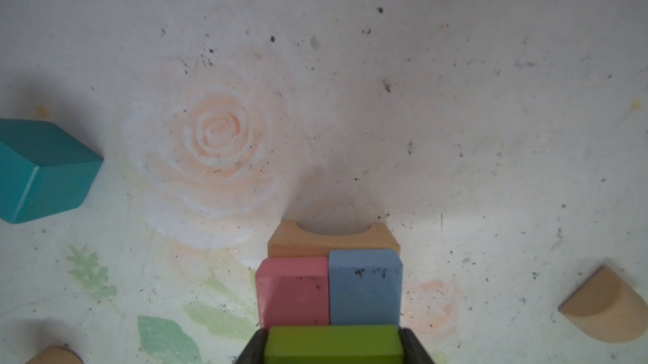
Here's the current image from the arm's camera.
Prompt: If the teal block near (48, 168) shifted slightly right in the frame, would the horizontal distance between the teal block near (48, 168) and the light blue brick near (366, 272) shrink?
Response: yes

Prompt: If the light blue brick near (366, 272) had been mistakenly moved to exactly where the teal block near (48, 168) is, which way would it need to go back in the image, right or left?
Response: right

